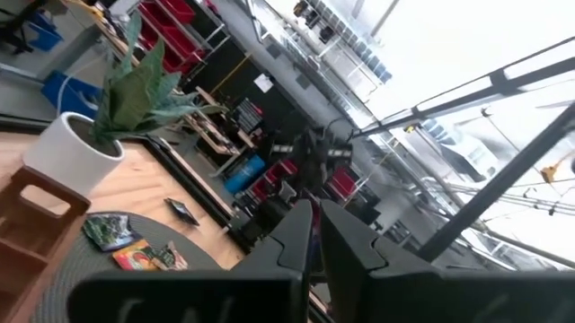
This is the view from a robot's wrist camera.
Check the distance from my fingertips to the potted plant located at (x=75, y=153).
roughly 0.390 metres

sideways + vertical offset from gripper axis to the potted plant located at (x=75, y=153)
left by 0.288 metres; down by 0.059 metres

